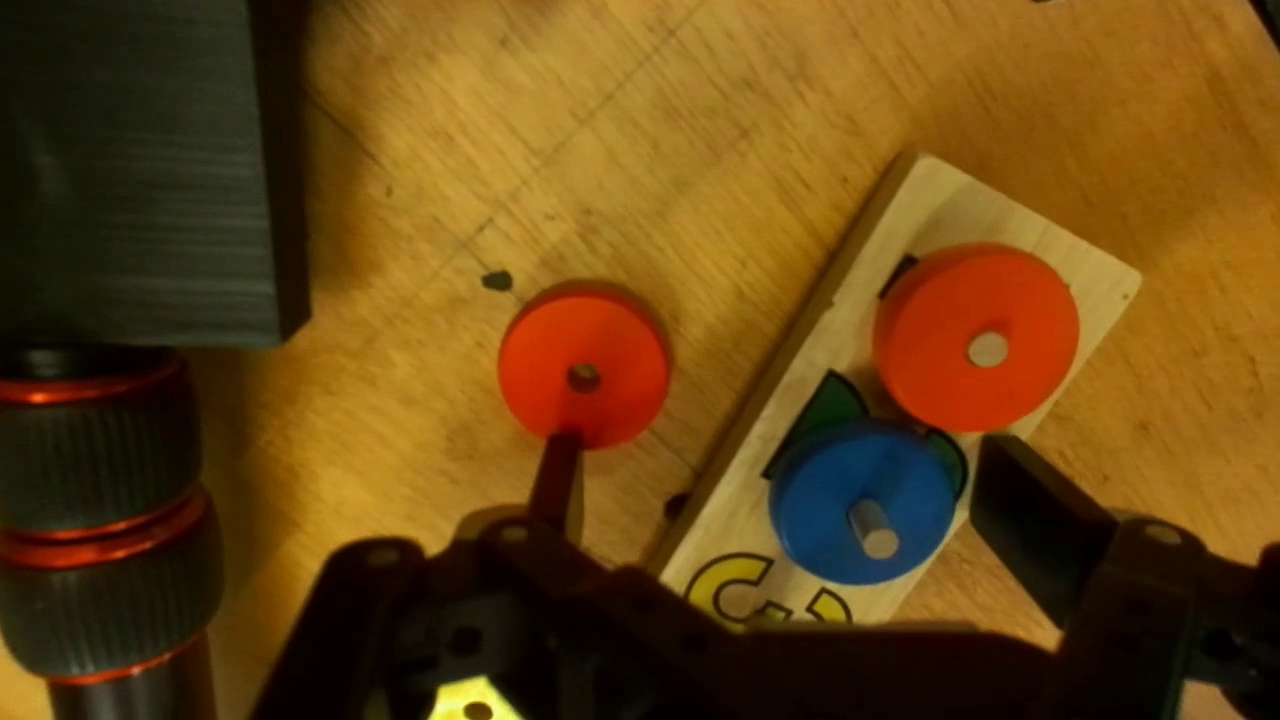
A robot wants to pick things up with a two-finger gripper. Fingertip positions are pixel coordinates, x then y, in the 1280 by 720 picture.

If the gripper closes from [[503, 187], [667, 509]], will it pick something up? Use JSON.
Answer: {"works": false, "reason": "blocked"}

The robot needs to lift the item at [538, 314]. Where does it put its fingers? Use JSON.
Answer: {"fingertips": [[557, 518], [632, 173]]}

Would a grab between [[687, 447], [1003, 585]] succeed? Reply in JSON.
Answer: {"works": true}

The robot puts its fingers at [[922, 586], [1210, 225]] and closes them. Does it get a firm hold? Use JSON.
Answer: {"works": false, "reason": "slips"}

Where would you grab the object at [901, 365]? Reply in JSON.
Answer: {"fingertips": [[770, 568], [1081, 249]]}

